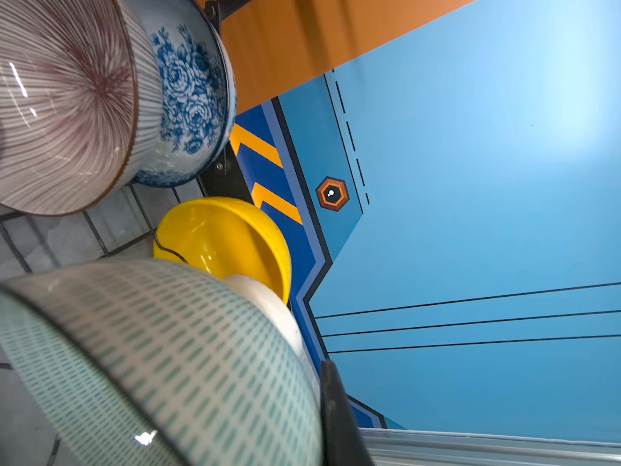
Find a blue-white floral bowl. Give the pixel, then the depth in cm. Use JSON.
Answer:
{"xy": [189, 92], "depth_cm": 20.2}

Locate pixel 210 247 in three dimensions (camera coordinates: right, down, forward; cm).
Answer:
(-8.6, 1.1, 22.4)

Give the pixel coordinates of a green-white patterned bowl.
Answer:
[169, 346]

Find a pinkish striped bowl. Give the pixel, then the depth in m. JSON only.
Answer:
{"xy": [45, 101], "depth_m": 0.141}

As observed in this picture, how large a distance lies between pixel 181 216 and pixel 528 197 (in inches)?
14.26

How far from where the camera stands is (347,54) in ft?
0.96

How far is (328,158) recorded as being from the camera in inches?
13.49

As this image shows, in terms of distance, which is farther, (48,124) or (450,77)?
(450,77)

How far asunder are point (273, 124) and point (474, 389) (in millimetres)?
483

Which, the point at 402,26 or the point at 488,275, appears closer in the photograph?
the point at 402,26

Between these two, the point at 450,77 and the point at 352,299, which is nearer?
the point at 450,77

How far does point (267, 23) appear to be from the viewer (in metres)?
0.30

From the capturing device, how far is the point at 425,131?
302 millimetres

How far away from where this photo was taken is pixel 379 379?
0.47 meters

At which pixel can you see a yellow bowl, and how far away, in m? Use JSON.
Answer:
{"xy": [226, 238], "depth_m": 0.218}

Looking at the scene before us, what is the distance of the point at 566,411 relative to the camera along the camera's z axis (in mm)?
392

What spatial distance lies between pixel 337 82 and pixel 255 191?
0.580 feet

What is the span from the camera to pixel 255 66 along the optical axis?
322 mm

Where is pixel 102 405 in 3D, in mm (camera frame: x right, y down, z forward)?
(-80, 62, 101)

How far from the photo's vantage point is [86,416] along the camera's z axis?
0.10 meters

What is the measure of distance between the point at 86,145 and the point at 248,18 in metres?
0.25
